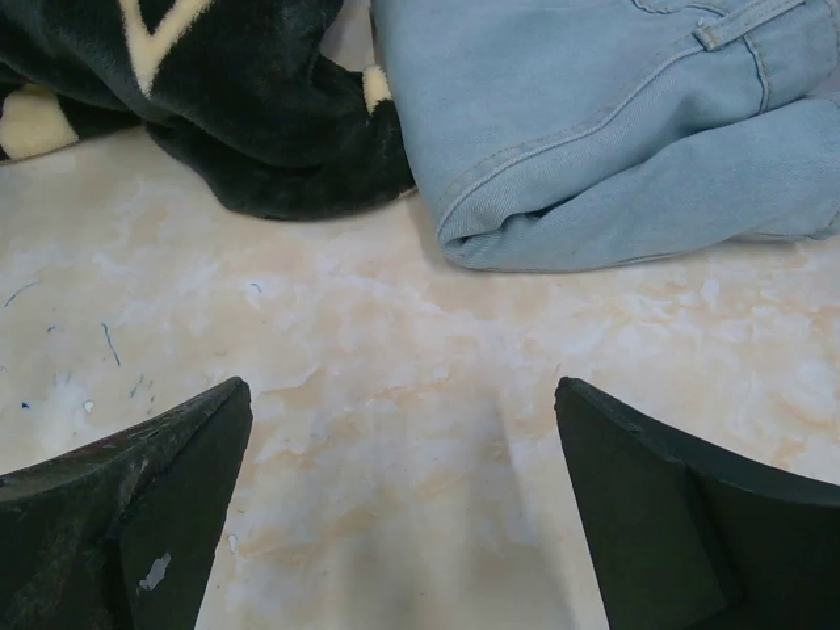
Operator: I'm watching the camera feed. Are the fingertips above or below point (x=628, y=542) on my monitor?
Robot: Above.
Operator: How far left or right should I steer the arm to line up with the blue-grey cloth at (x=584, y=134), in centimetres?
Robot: Right by 7.7cm.
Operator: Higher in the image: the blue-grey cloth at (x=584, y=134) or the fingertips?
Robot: The blue-grey cloth at (x=584, y=134).
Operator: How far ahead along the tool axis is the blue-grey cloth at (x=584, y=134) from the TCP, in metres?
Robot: 0.128m.
